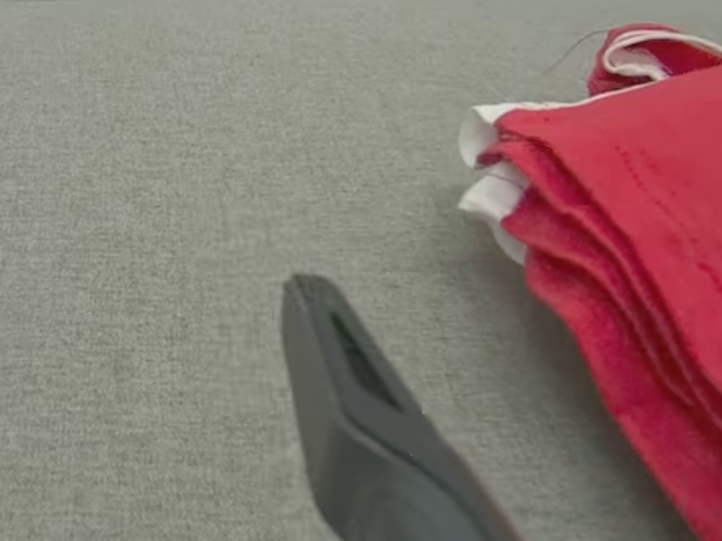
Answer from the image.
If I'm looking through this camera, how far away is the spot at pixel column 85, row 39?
33.9 cm, roughly.
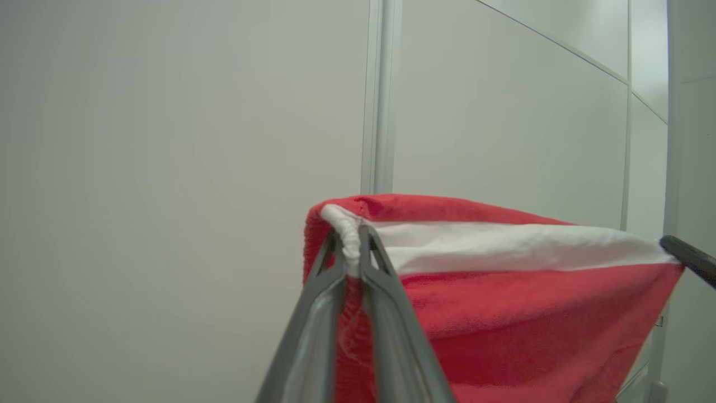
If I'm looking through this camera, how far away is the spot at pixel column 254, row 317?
42.0 cm, roughly.
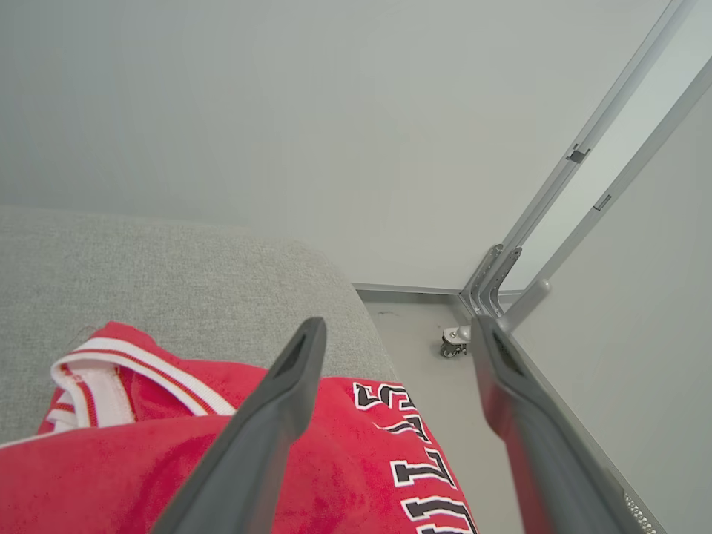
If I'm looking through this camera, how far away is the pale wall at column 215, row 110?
53.8 cm, roughly.
